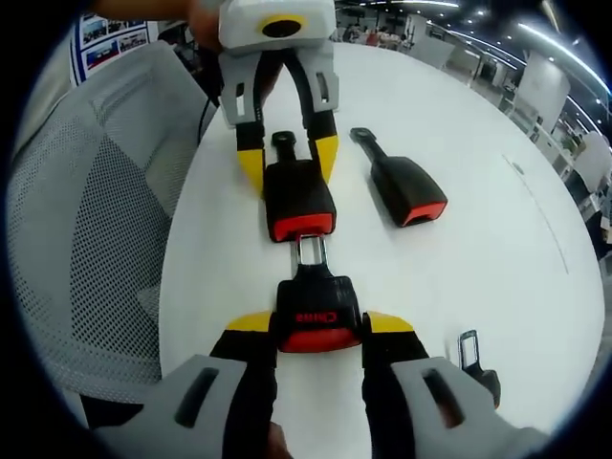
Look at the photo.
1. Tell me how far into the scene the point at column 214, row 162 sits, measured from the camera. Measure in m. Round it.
approximately 0.22 m
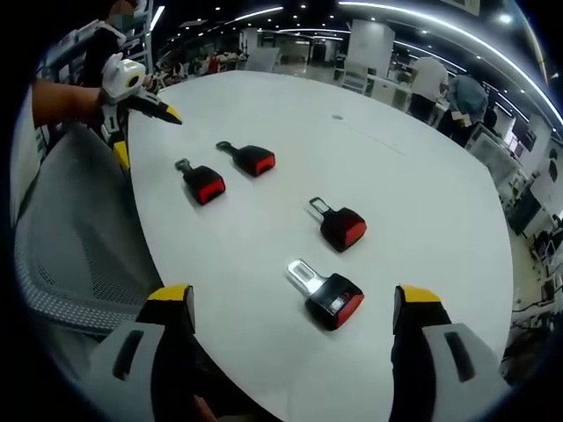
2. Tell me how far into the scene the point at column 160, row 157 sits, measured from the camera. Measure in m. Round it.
approximately 0.36 m
